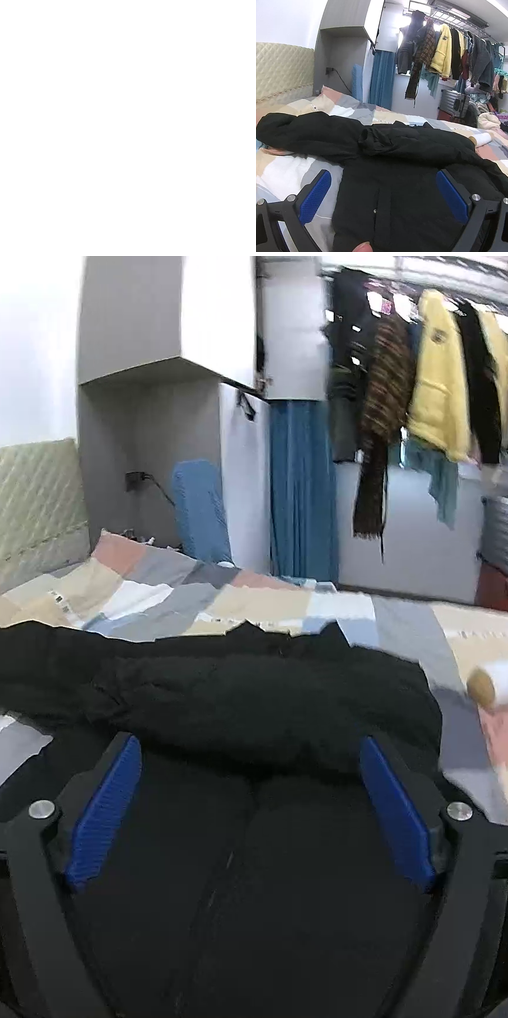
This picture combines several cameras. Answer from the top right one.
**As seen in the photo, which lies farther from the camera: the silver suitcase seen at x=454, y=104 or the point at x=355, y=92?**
the silver suitcase seen at x=454, y=104

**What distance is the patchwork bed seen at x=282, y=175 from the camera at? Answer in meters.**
roughly 0.260 m

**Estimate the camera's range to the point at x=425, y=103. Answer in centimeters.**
roughly 237.0 cm

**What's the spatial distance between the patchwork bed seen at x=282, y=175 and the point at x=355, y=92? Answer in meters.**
roughly 0.964 m

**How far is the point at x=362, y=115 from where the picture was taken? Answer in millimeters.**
roughly 801 mm

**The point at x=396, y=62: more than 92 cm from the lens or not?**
yes

